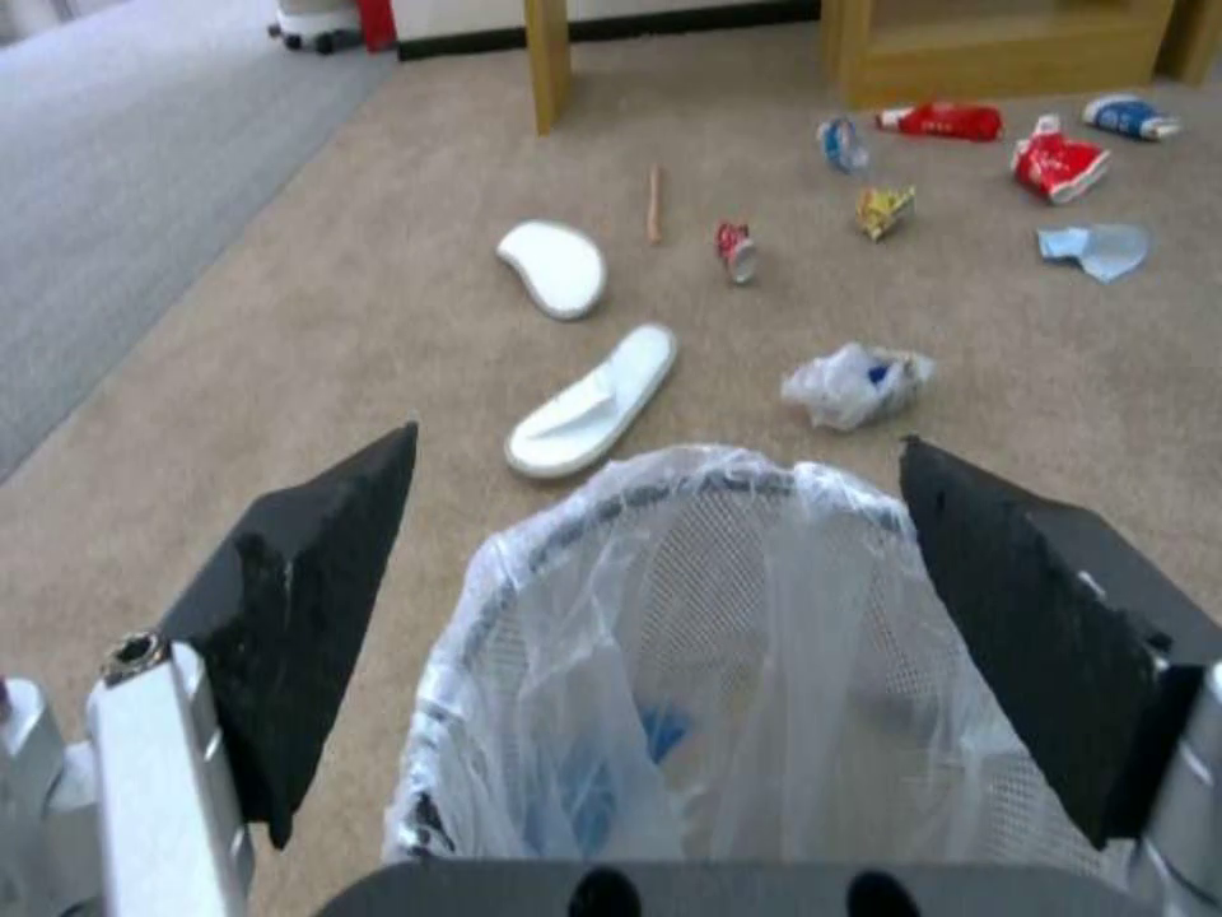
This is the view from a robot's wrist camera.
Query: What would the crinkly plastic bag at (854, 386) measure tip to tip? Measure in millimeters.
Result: The true length of the crinkly plastic bag at (854, 386), not its pixel size, is 137 mm.
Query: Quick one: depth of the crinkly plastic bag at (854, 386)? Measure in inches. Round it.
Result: Seen from the camera, the crinkly plastic bag at (854, 386) lies at a depth of 26 in.
